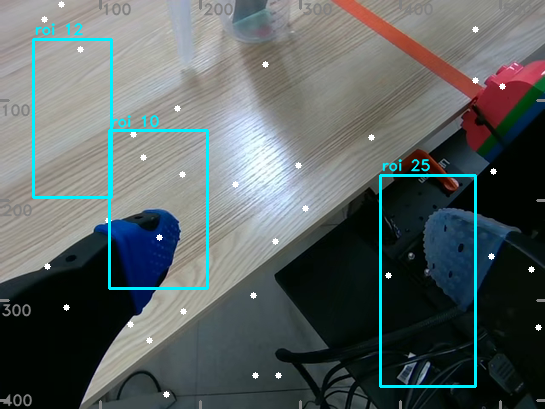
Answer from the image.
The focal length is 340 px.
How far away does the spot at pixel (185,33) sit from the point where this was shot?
around 31.7 cm
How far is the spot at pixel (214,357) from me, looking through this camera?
around 91.2 cm
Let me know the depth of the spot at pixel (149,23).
around 38.4 cm
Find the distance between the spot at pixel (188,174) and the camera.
around 29.7 cm
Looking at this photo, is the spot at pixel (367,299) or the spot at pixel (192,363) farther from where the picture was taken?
the spot at pixel (192,363)
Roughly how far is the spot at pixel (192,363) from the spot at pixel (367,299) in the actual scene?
around 63.8 cm
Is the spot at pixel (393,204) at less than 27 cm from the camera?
no
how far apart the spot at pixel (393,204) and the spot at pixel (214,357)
around 67.0 cm
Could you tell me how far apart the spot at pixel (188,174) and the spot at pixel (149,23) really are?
around 21.6 cm
